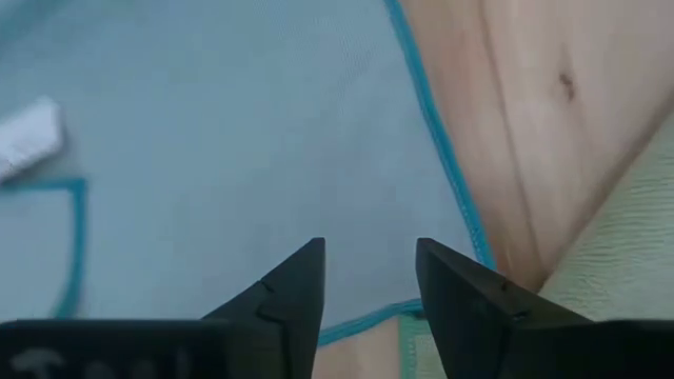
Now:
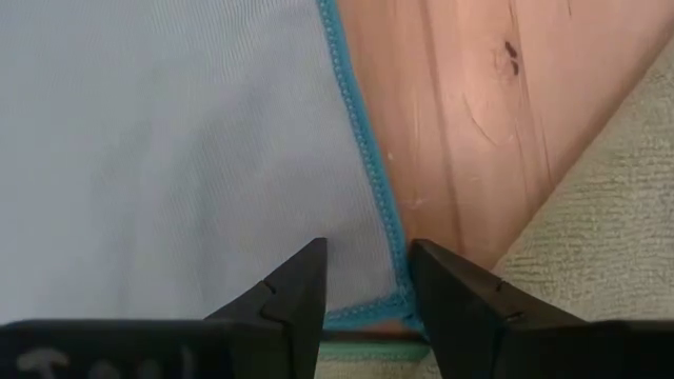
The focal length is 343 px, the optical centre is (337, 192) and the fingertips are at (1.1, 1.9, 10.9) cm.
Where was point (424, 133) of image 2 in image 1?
[496, 150]
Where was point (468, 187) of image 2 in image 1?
[536, 190]
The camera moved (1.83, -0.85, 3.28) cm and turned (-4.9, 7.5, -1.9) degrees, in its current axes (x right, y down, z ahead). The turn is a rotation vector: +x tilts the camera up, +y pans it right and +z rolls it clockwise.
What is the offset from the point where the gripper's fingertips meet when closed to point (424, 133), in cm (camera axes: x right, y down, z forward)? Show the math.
Same point in image 1: (496, 150)
Lens distortion: small
Corrected for the turn = (496, 150) rotated by (4.9, -7.5, 1.9) degrees = (448, 127)
Disparity in x = 448 - 424 = 24 px
Pixels from centre = 448 - 337 = 111 px
Depth = (focal length × move right - pixels from centre × move ahead) / disparity = (343 × 1.83 - 111 × 3.28) / 24 = (627.69 - 364.08) / 24 = 263.61 / 24 = 11.0 cm
Right of the camera = (x - centre x) × depth / focal length = (424 - 337) × 11.0 / 343 = 2.8 cm
Down from the camera = (y - centre y) × depth / focal length = (133 - 192) × 11.0 / 343 = -1.9 cm
From the fingertips = (right, down, depth) - fingertips = (2.8, -1.9, 11.0) - (1.1, 1.9, 10.9) = (1.7, -3.8, 0.1) cm
Between the fingers? no
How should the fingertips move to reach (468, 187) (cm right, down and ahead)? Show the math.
Same point in image 1: (536, 190)
Lens distortion: small
Corrected for the turn = (536, 190) rotated by (4.9, -7.5, 1.9) degrees = (481, 167)
Disparity in y = 167 - 187 = -20 px
Pixels from centre = 167 - 192 = -25 px
Depth = (focal length × move down - pixels from centre × move ahead) / disparity = (343 × (-0.85) - (-25) × 3.28) / (-20) = (-291.55 - (-82)) / (-20) = -209.55 / (-20) = 10.5 cm
Right of the camera = (x - centre x) × depth / focal length = (468 - 337) × 10.5 / 343 = 4.0 cm
Down from the camera = (y - centre y) × depth / focal length = (187 - 192) × 10.5 / 343 = -0.2 cm
From the fingertips = (right, down, depth) - fingertips = (4.0, -0.2, 10.5) - (1.1, 1.9, 10.9) = (2.9, -2.1, -0.4) cm
Between the fingers? no
